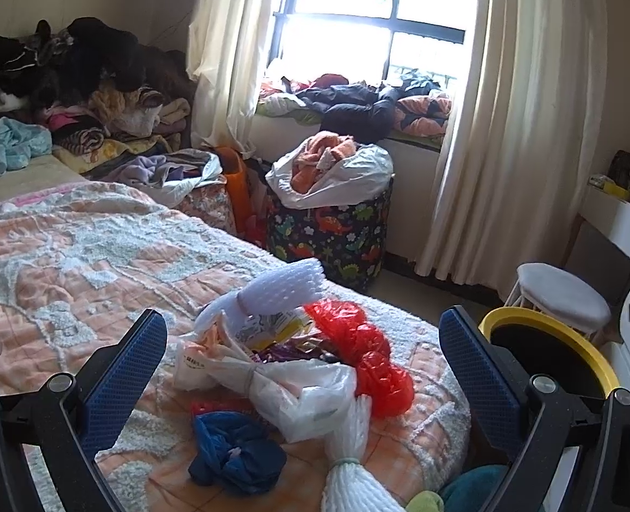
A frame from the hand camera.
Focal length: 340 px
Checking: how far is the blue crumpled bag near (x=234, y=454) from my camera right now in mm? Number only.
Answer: 208
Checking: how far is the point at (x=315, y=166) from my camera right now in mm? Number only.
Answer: 1237
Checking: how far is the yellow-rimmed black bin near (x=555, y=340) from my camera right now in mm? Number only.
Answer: 445
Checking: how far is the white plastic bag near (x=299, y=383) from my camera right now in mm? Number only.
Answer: 229
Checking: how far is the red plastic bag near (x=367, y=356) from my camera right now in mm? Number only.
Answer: 295
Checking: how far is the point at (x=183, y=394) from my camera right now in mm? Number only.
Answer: 268
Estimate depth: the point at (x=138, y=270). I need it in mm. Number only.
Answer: 428
